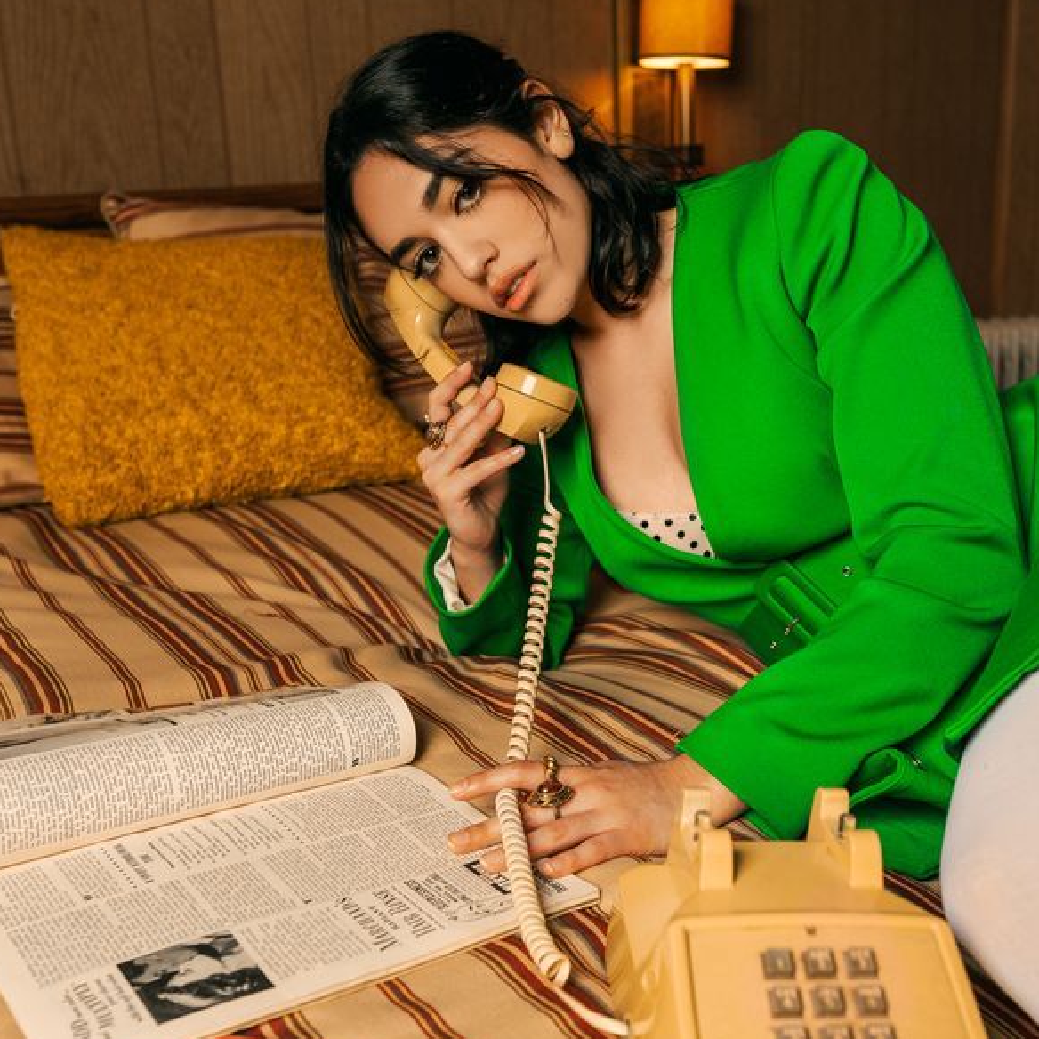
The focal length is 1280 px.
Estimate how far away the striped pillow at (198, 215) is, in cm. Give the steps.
Opposite edges: (102, 218), (320, 212)
Actual span ≈ 36.4 cm
Apparent span = sqrt((320 - 102)^2 + (218 - 212)^2) = 218 px
Distance = focal length * actual span / apparent span = 1280 * 36.4 / 218 = 213.7 cm
